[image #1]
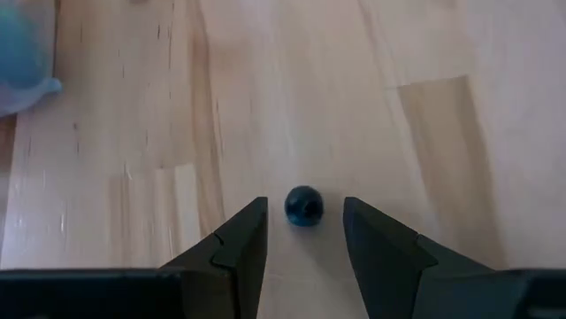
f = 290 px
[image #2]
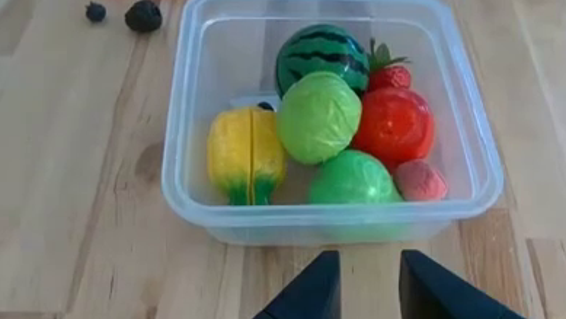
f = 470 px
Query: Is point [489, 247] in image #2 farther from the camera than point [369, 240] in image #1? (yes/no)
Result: yes
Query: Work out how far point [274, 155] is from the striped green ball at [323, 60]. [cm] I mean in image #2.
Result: 7.0 centimeters
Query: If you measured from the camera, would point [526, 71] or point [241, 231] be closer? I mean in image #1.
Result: point [241, 231]
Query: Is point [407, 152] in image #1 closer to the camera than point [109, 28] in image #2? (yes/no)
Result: yes
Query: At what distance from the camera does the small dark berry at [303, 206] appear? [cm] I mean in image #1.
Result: 10.6 centimeters
